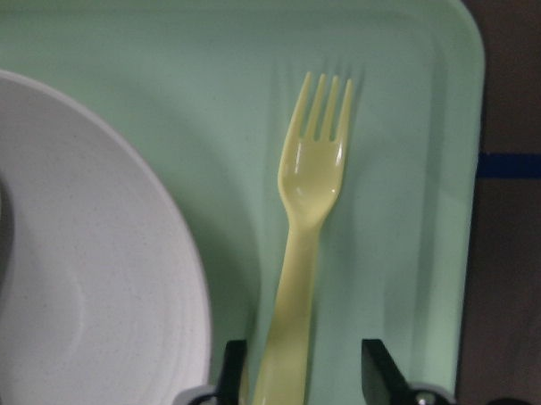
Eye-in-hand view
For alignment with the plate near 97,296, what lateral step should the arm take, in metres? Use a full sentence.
The horizontal offset in the image from the tool tip to the plate near 97,296 is 0.09 m to the left.
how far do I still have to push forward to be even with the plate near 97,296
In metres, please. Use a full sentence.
In the pointing direction, the distance still to close between the jaws and the plate near 97,296 is 0.02 m.
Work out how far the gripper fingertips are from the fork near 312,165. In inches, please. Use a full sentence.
The fork near 312,165 lies roughly 3 in from the fingertips.
